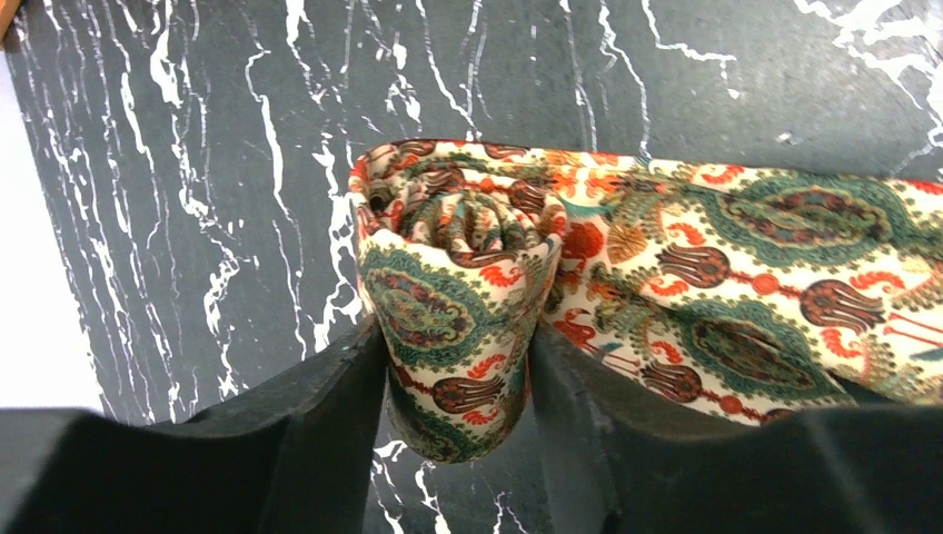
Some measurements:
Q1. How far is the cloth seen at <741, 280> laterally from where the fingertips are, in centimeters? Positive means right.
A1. 8

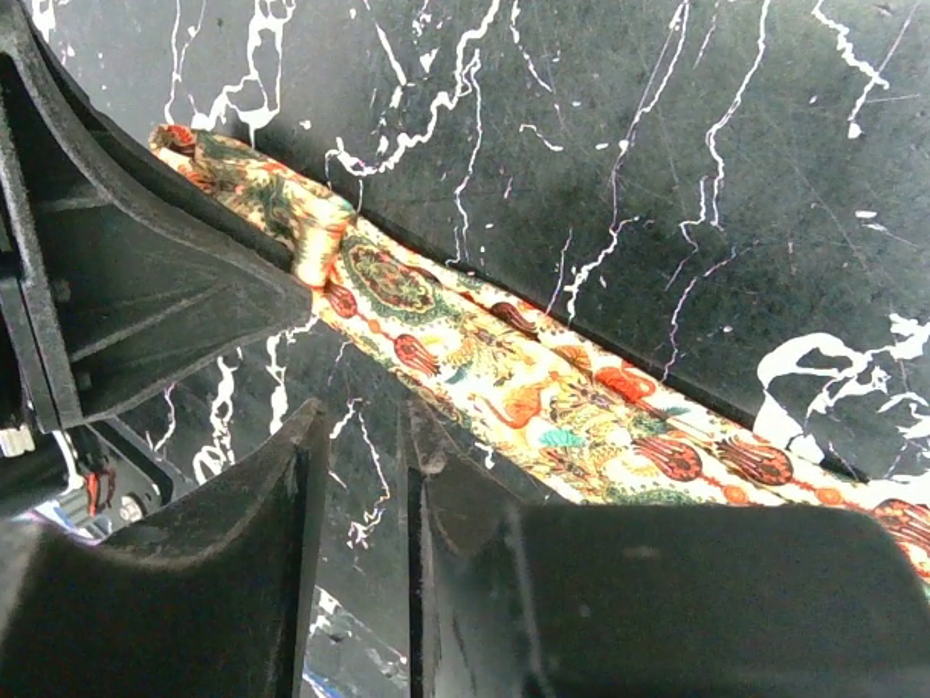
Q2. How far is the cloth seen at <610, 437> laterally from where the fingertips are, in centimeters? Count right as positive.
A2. 7

